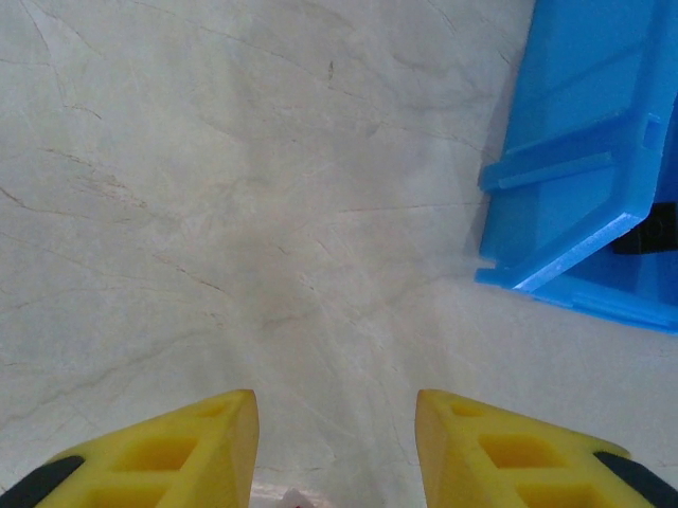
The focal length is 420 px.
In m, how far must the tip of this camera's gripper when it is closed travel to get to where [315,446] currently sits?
0.17

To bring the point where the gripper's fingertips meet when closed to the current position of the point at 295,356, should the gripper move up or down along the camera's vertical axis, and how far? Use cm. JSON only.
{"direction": "down", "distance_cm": 2.2}

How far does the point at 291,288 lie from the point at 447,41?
0.589 ft

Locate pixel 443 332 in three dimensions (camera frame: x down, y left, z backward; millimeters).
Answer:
(48, -69, -258)

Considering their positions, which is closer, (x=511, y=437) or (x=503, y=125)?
(x=511, y=437)

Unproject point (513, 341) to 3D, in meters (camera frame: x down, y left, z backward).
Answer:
(0.056, -0.118, -0.270)

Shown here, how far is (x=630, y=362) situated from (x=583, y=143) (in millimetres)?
196

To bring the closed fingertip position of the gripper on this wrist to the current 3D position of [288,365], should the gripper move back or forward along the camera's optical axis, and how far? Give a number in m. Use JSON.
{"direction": "forward", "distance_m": 0.144}

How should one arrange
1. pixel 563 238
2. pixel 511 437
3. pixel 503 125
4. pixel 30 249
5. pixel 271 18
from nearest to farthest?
pixel 511 437, pixel 563 238, pixel 30 249, pixel 271 18, pixel 503 125

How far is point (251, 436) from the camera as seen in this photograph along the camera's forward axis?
0.09 m

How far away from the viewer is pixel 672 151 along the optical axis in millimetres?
288

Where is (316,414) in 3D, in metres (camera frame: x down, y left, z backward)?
(0.092, 0.010, -0.241)

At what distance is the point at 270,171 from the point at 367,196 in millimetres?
58

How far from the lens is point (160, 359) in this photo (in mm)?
220

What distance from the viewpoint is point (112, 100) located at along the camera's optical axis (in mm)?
214

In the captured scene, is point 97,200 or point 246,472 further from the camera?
point 97,200

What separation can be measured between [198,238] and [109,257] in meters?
0.05

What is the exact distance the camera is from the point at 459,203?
26.0 centimetres

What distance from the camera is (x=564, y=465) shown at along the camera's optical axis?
61mm

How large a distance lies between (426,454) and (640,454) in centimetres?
31.1

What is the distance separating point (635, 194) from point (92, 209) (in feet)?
0.80

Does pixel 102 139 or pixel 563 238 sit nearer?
pixel 563 238

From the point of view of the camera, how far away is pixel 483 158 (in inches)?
10.38

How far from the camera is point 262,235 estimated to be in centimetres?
23.2

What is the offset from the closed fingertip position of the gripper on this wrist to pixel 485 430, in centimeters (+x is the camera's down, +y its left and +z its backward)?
(-0.5, -2.5, 2.2)

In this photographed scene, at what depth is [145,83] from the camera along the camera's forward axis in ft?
0.71

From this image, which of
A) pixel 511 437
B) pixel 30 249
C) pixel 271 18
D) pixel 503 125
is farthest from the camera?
pixel 503 125
